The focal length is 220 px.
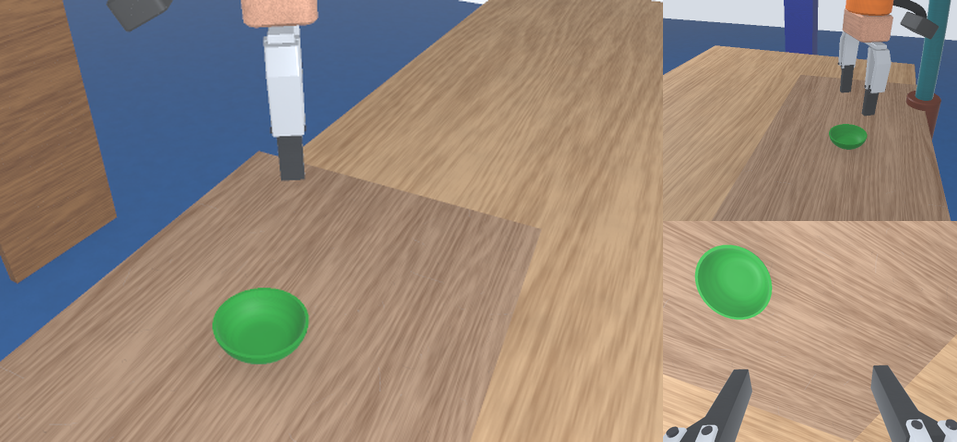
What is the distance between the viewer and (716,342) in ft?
0.99

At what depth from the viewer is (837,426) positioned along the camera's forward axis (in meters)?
0.39

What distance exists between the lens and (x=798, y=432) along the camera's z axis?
1.286ft

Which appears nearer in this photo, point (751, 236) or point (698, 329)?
point (751, 236)

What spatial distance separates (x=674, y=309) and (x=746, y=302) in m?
0.10

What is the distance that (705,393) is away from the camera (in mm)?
347

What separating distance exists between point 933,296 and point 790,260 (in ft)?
0.60

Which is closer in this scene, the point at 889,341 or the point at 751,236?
the point at 751,236

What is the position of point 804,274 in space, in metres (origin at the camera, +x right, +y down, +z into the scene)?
(-0.006, -0.068, 0.260)

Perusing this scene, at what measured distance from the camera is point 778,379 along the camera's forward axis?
33.4 cm

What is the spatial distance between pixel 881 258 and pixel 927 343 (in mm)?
142

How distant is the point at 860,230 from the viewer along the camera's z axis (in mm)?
238

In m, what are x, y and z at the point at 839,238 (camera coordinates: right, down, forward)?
(0.033, -0.103, 0.242)

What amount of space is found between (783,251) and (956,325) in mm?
248

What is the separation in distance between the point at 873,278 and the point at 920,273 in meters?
0.06

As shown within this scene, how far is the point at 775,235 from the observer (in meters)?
0.24

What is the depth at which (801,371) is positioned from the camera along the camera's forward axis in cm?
32.7

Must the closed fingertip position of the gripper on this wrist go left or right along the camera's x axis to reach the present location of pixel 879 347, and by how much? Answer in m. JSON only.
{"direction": "right", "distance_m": 0.098}

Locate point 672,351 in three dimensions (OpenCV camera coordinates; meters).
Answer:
(-0.194, 0.028, 0.308)

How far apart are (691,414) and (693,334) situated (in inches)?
6.29

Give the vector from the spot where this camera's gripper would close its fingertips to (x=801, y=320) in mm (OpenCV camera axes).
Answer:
(-12, -46, 144)

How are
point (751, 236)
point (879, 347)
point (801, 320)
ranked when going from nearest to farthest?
point (751, 236) < point (801, 320) < point (879, 347)

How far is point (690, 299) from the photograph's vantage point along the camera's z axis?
0.896 ft

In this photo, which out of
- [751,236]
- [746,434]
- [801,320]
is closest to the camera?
[751,236]

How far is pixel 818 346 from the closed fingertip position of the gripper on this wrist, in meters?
0.16

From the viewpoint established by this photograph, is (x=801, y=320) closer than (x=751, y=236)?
No

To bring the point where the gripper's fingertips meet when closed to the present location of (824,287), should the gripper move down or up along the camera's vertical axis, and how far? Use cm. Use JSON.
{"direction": "up", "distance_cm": 8.5}
